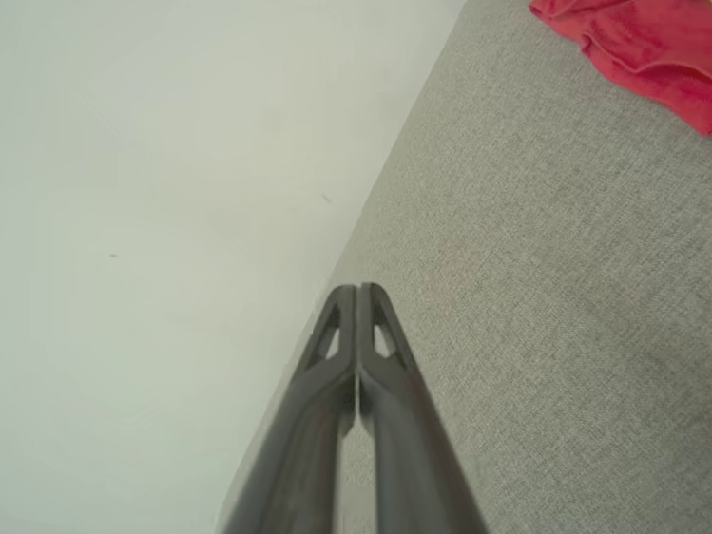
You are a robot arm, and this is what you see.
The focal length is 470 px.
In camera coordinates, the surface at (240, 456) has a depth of 0.90 meters.
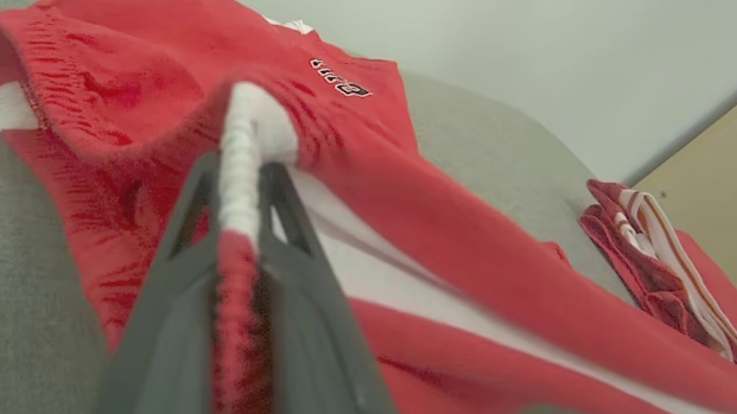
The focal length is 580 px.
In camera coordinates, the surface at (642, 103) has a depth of 1.16 meters.
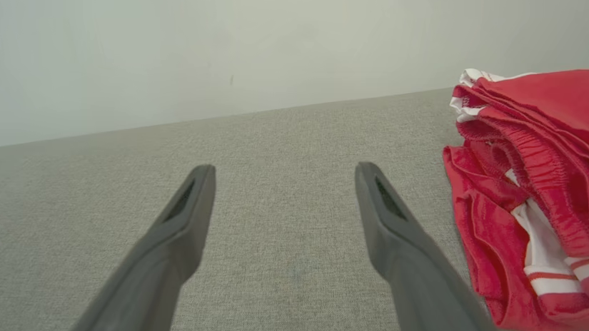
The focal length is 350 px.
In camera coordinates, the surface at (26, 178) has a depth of 0.40 meters.
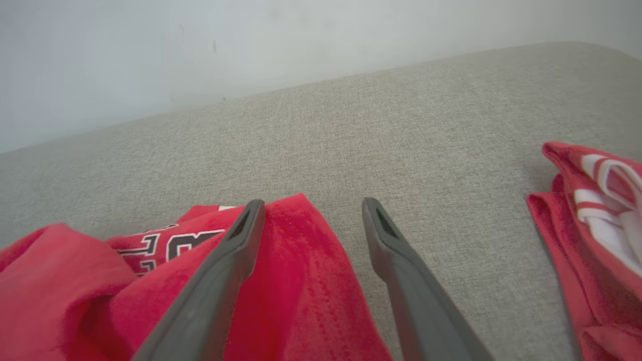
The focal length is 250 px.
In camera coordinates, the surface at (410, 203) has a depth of 0.18 meters.
